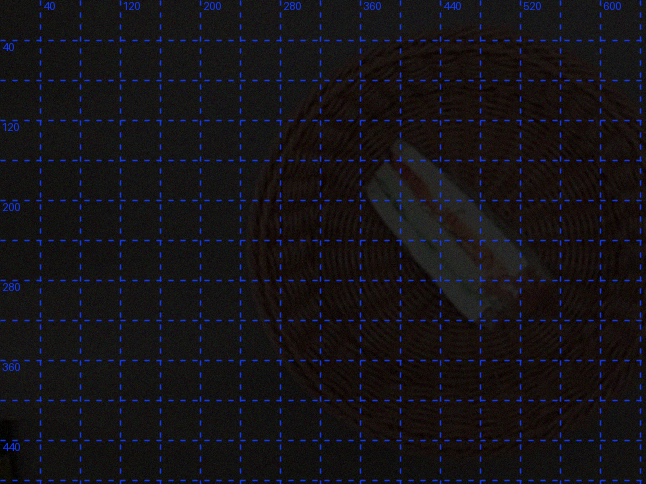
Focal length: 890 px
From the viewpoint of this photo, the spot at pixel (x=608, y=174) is 23 inches away.
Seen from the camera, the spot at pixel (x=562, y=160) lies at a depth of 23 inches.
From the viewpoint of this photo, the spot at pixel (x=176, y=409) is 26 inches away.
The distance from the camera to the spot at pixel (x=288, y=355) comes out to 23 inches.
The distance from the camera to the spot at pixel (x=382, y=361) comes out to 25 inches.
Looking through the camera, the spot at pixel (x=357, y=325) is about 25 inches away.
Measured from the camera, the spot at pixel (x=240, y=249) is 26 inches away.
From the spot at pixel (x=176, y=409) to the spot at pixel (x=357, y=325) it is 6 inches.
